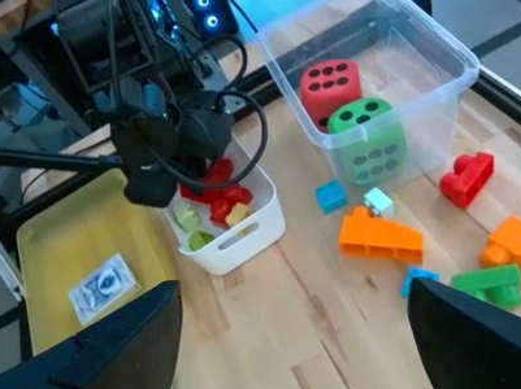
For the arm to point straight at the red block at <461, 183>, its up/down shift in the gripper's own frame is 6.4 cm down.
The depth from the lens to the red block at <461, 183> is 48.9 cm.
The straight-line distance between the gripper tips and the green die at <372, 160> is 39.0 cm.
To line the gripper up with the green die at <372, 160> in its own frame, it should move 11.0 cm right and 3.6 cm down.
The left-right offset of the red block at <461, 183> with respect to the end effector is 21.9 cm right.
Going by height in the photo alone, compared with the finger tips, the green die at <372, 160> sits higher.
